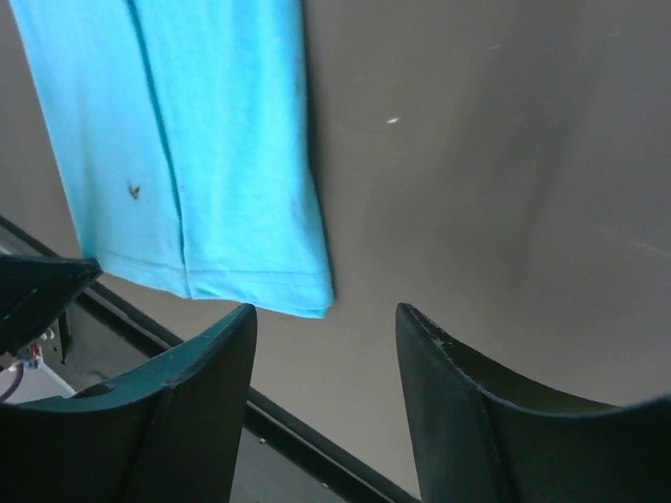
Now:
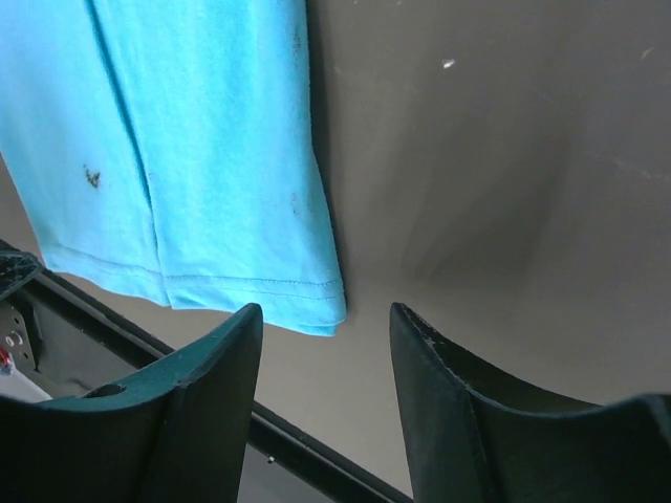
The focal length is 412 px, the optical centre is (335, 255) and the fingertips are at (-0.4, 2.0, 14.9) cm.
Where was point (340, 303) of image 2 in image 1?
[328, 290]
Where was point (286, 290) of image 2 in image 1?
[285, 280]
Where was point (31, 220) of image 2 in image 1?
[77, 227]
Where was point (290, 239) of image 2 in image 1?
[290, 238]
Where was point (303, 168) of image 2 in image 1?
[300, 180]
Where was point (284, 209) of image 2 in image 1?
[286, 213]
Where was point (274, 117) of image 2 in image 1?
[279, 142]
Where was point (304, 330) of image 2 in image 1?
[299, 313]
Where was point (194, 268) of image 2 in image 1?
[212, 264]
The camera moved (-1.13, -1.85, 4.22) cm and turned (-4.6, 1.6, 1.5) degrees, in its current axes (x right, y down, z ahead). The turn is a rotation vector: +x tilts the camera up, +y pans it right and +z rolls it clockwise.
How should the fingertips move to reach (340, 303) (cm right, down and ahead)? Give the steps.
In image 1: (328, 290)
Lens distortion: small
Corrected for the turn = (328, 290) rotated by (4.6, -1.6, -1.5) degrees = (317, 257)
Disparity in y = 257 - 303 = -46 px
Pixels from centre = 257 - 255 = 2 px
Depth = (focal length * move down - pixels from centre * move ahead) / disparity = (412 * (-1.85) - 2 * 4.22) / (-46) = (-762.2 - 8.44) / (-46) = -770.64 / (-46) = 16.8 cm
Right of the camera = (x - centre x) * depth / focal length = (340 - 335) * 16.8 / 412 = 0.2 cm
Down from the camera = (y - centre y) * depth / focal length = (303 - 255) * 16.8 / 412 = 2.0 cm
From the fingertips = (right, down, depth) - fingertips = (0.2, 2.0, 16.8) - (-0.4, 2.0, 14.9) = (0.6, 0.0, 1.9) cm
Between the fingers? maybe
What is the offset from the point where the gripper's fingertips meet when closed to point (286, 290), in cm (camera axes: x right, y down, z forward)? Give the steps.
In image 1: (285, 280)
Lens distortion: small
Corrected for the turn = (285, 280) rotated by (4.6, -1.6, -1.5) degrees = (274, 248)
Disparity in y = 248 - 290 = -42 px
Pixels from centre = 248 - 255 = -7 px
Depth = (focal length * move down - pixels from centre * move ahead) / disparity = (412 * (-1.85) - (-7) * 4.22) / (-42) = (-762.2 - (-29.54)) / (-42) = -732.66 / (-42) = 17.4 cm
Right of the camera = (x - centre x) * depth / focal length = (286 - 335) * 17.4 / 412 = -2.1 cm
Down from the camera = (y - centre y) * depth / focal length = (290 - 255) * 17.4 / 412 = 1.5 cm
From the fingertips = (right, down, depth) - fingertips = (-2.1, 1.5, 17.4) - (-0.4, 2.0, 14.9) = (-1.7, -0.5, 2.5) cm
Between the fingers? no
